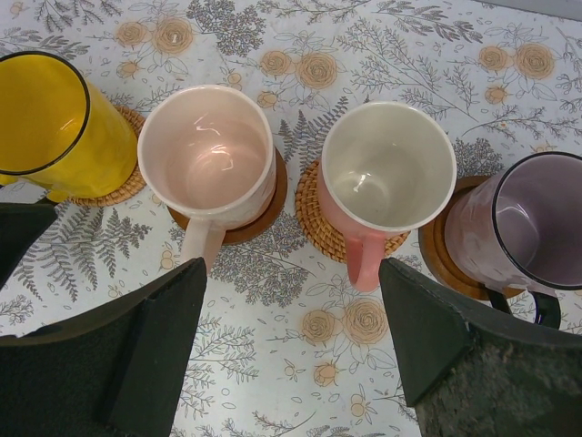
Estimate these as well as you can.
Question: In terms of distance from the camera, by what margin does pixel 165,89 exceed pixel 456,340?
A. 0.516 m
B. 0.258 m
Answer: B

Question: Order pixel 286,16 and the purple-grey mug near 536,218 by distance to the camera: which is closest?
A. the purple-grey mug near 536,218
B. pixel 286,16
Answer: A

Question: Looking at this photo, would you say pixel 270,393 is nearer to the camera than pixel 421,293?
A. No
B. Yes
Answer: A

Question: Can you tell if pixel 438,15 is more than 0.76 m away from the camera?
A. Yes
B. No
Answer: B

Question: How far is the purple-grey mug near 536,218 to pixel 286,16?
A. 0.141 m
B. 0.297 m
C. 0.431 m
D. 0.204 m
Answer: B

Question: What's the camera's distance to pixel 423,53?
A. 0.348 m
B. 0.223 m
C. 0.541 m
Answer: A

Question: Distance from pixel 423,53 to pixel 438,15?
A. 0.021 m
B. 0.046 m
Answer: B

